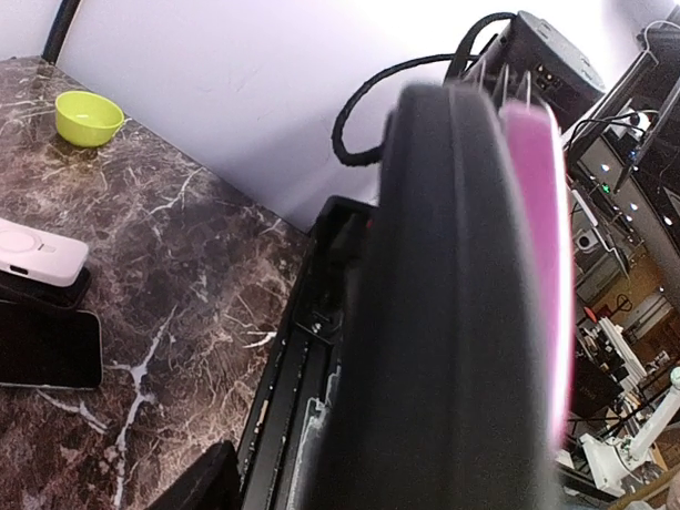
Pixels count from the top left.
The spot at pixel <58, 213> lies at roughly 355 mm from the camera.
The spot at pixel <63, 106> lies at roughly 429 mm from the camera.
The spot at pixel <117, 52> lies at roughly 619 mm from the camera.
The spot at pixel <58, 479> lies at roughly 186 mm from the camera.
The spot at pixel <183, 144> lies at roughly 693 mm from the camera.
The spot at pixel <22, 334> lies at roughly 229 mm from the camera.
